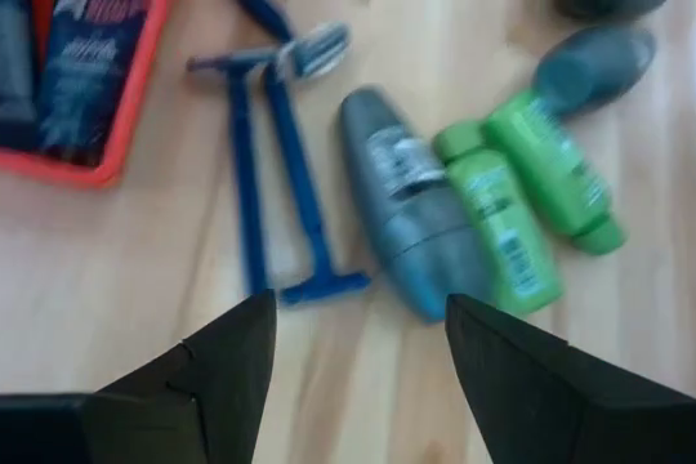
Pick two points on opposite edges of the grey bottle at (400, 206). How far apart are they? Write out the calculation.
Real size ≈ 4.1 cm
Endpoints: (364, 226), (447, 182)
Apparent size = √((447 − 364)² + (226 − 182)²) = 94 px
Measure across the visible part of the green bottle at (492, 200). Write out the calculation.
Real size ≈ 10.0 cm
Endpoints: (462, 123), (536, 310)
Apparent size = √((536 − 462)² + (310 − 123)²) = 201 px
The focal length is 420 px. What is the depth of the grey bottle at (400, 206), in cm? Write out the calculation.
Distance from the camera = focal length × real size ÷ apparent size = 420 × 4.1 ÷ 94 = 18.3 cm
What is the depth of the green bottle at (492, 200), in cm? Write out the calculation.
Distance from the camera = focal length × real size ÷ apparent size = 420 × 10.0 ÷ 201 = 20.9 cm
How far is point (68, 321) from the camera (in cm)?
16.2
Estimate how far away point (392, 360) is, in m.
0.195
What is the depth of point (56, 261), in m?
0.165
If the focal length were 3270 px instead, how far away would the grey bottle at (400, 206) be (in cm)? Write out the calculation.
Distance from the camera = focal length × real size ÷ apparent size = 3270 × 4.1 ÷ 94 = 142.6 cm
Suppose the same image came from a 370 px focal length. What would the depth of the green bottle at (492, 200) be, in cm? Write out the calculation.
Distance from the camera = focal length × real size ÷ apparent size = 370 × 10.0 ÷ 201 = 18.4 cm
